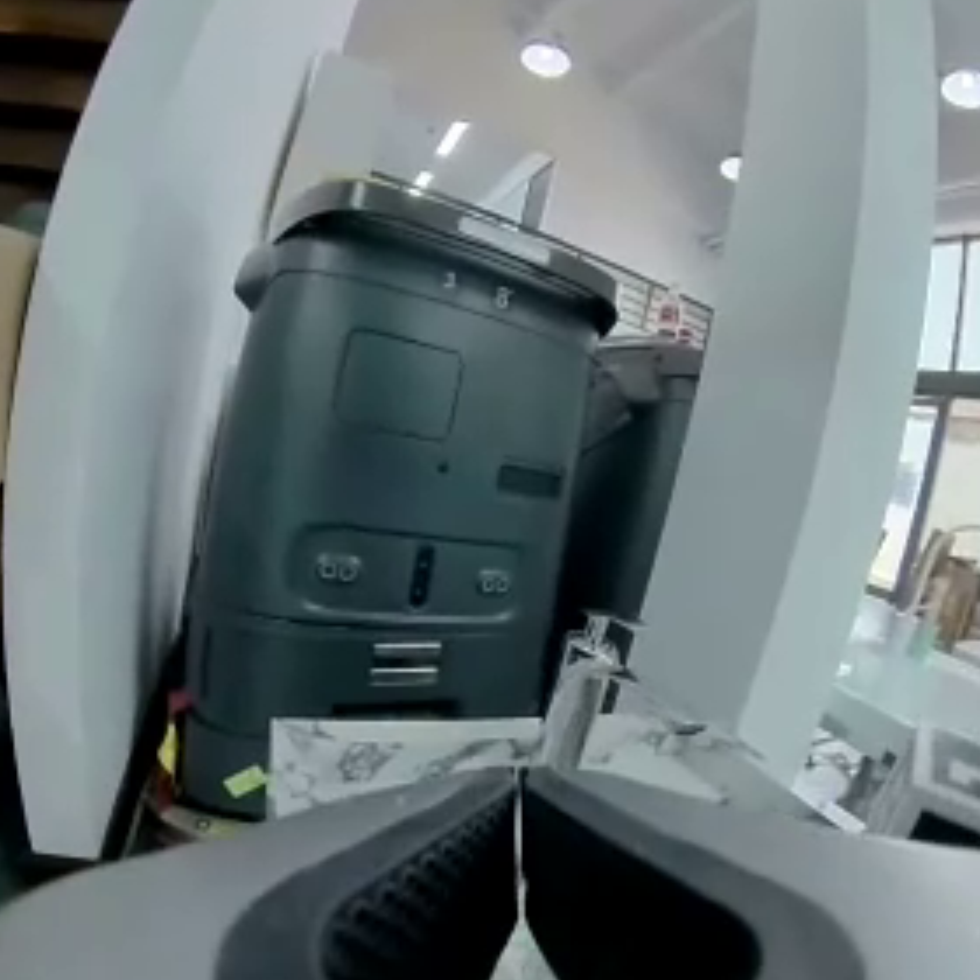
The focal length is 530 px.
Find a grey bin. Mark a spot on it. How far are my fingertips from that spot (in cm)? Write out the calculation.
Where the fingertips would meet: pixel (550, 753), depth ≈ 11.0 cm
Grey bin: pixel (390, 467), depth ≈ 67.6 cm
Forward = object depth − fingertip depth = 67.6 − 11.0 = 56.6 cm
Right of the fingertips ≈ -16.9 cm
Down from the fingertips ≈ -11.0 cm
Straight-line distance = √(forward² + right² + down²) = √(56.6² + (-16.9)² + (-11.0)²) = 60.1 cm
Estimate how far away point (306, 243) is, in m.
0.604
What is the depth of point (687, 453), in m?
0.783
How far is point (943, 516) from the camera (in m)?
4.561
